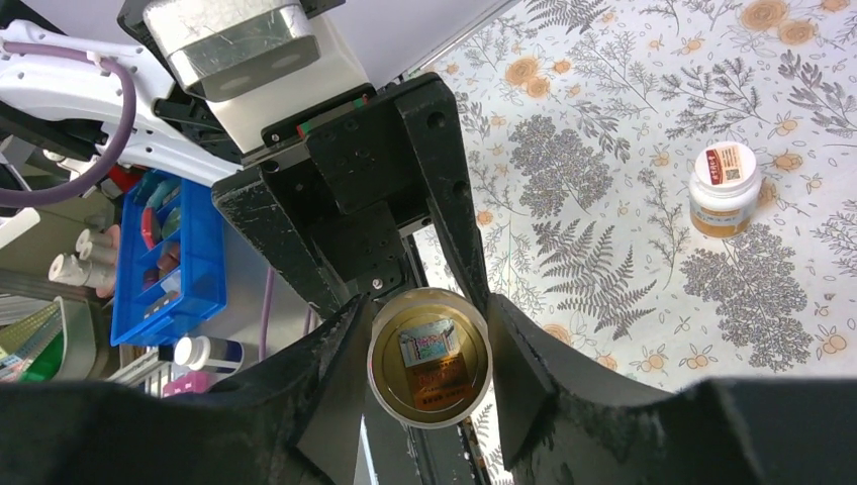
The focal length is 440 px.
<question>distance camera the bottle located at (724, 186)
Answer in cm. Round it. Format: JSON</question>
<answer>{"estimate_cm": 32}</answer>
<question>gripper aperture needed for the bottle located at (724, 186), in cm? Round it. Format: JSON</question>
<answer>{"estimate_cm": 5}</answer>
